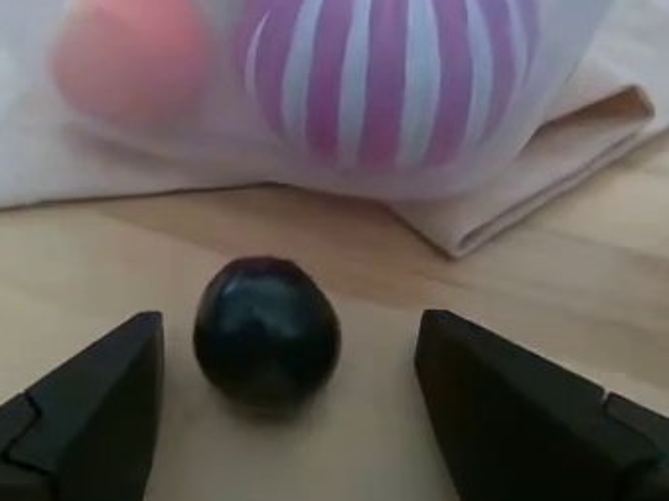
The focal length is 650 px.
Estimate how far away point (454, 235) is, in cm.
11.3
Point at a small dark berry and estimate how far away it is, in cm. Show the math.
Location: (267, 332)
Opposite edges: (211, 280), (318, 387)
Size in the image = sqrt((318 - 211)**2 + (387 - 280)**2) = 151 px
Actual size ~ 2.2 cm
Distance from the camera = focal length * actual size / size in the image = 650 * 2.2 / 151 = 9.5 cm
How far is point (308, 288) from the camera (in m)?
0.10
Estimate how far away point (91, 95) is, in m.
0.12
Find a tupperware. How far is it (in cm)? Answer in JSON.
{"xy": [306, 46], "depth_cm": 9.9}
